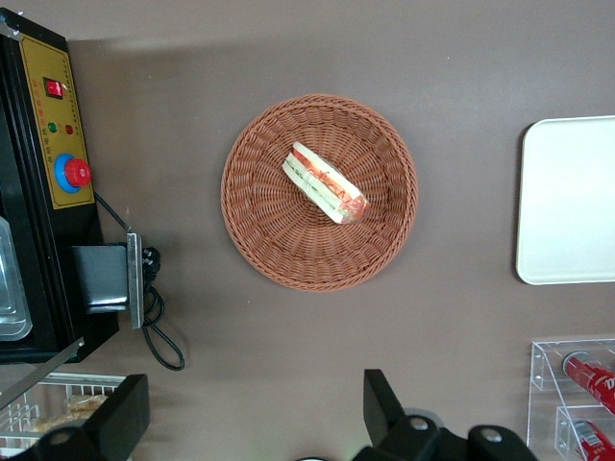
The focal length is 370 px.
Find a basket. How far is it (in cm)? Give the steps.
Position in the image: (279, 230)
Opposite edges: (319, 94), (319, 291)
Size in pixels = 291 - 94 = 197 px
True size ≈ 29.3 cm
Depth = focal length × true size / size in pixels = 370 × 29.3 / 197 = 55.0 cm
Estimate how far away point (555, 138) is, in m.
0.572
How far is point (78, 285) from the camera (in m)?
0.561
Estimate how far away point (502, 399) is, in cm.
66.2
